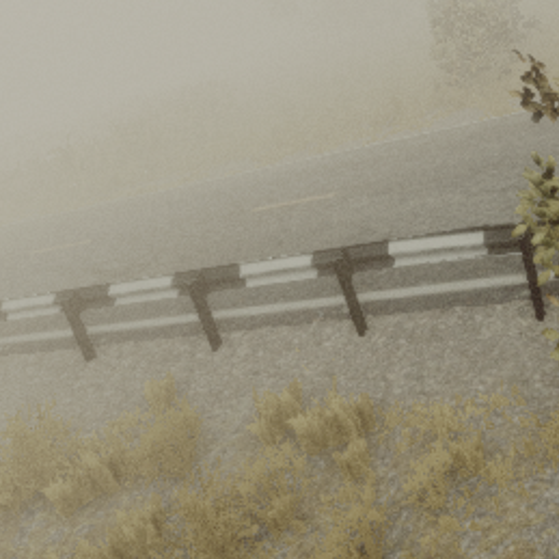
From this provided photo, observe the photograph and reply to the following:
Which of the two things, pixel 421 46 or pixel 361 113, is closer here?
pixel 361 113

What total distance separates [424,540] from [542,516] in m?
0.77

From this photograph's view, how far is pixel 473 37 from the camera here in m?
16.8

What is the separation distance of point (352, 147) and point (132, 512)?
38.4 ft

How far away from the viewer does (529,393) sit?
5.62 m

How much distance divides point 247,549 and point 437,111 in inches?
531

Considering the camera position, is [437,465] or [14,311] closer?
[437,465]

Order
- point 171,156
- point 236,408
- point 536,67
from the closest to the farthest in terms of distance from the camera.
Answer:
point 536,67, point 236,408, point 171,156

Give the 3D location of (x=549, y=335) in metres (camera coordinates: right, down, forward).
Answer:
(1.78, 0.36, 4.50)

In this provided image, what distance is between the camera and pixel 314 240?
1019 cm

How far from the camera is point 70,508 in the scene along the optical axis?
6.83m

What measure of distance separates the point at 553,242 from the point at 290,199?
8.61 metres

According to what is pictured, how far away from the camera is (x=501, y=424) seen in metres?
5.45

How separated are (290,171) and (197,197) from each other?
2.18m

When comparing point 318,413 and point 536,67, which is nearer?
point 536,67

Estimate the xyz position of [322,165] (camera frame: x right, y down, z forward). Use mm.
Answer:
(940, -2461, 14574)

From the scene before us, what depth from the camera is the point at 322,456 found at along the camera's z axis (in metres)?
6.05

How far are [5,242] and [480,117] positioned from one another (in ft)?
39.4

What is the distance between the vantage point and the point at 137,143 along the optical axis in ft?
77.6

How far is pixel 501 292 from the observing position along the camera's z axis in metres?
6.99

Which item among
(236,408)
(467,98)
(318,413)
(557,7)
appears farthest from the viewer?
(557,7)

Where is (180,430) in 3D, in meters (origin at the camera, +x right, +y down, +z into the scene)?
(-0.77, 1.18, 6.48)
